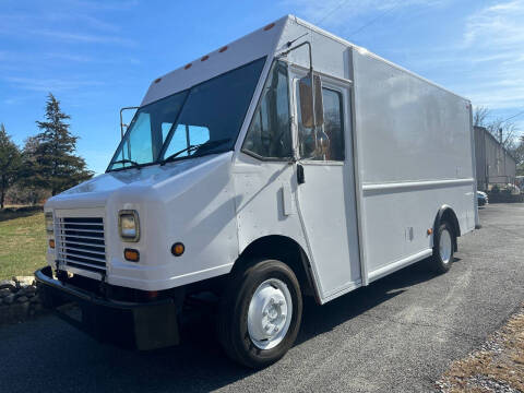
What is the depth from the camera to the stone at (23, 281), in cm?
498.4
